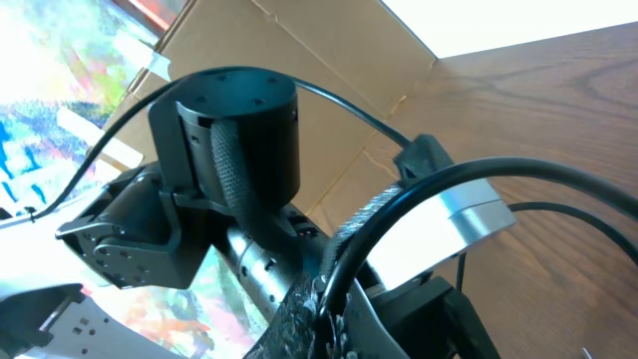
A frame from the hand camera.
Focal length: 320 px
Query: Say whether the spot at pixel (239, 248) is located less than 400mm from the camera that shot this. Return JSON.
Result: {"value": true}
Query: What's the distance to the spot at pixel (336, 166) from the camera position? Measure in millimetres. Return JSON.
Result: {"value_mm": 956}
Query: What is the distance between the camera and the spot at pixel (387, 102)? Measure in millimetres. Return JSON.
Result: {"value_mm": 931}
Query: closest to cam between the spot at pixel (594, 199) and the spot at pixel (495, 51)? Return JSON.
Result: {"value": "spot at pixel (594, 199)"}
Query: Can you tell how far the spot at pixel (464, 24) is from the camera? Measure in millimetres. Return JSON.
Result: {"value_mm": 701}
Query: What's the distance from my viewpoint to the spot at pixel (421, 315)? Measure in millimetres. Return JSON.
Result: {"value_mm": 148}
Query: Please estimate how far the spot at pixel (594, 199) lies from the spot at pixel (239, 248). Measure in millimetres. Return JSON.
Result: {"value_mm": 359}
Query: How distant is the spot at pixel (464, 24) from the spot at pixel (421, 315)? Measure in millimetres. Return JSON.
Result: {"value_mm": 735}
